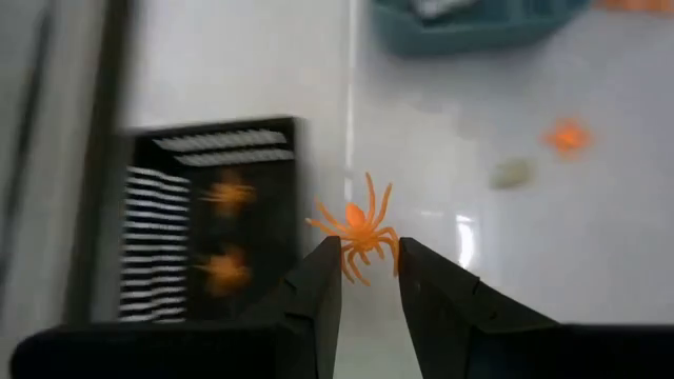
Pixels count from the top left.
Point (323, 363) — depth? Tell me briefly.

The estimated depth of point (323, 363) from the camera is 6.9 cm.

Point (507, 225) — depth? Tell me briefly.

The estimated depth of point (507, 225) from the camera is 22.0 cm.

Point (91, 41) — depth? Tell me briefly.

The estimated depth of point (91, 41) from the camera is 26.1 cm.

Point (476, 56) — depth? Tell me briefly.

The estimated depth of point (476, 56) from the camera is 24.0 cm.

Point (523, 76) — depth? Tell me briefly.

The estimated depth of point (523, 76) from the camera is 23.4 cm.

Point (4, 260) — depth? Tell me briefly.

The estimated depth of point (4, 260) from the camera is 25.0 cm.

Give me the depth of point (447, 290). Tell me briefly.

Along the camera's viewing axis, point (447, 290) is 7.1 cm out.

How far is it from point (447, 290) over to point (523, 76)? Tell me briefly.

The straight-line distance between point (447, 290) and point (523, 76) is 21.8 cm.

